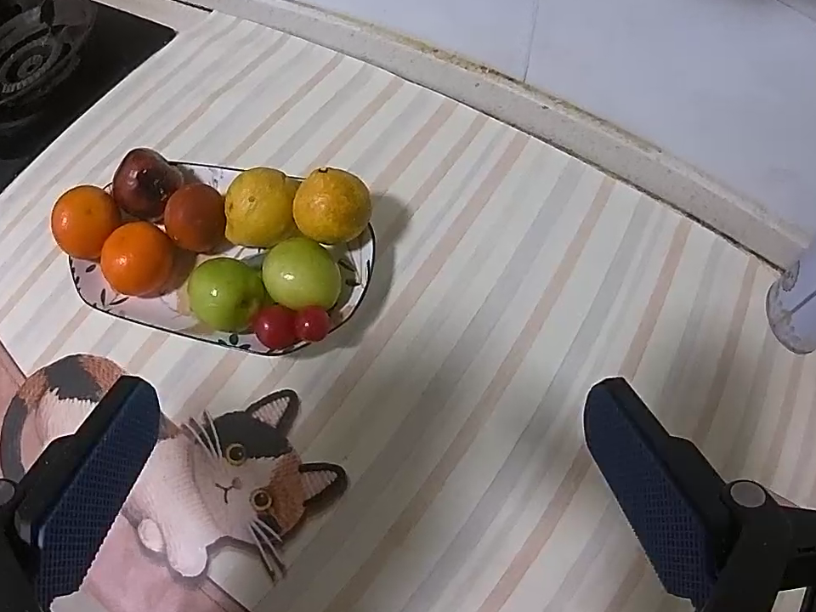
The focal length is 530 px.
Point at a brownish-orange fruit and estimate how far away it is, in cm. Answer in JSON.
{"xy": [195, 212], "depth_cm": 40.4}
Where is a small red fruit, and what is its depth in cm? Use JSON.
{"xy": [314, 324], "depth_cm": 35.5}
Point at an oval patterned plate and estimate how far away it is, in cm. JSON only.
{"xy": [167, 313], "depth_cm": 40.3}
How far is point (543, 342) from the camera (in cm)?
38.5
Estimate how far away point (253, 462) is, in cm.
34.9
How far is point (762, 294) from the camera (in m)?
0.386
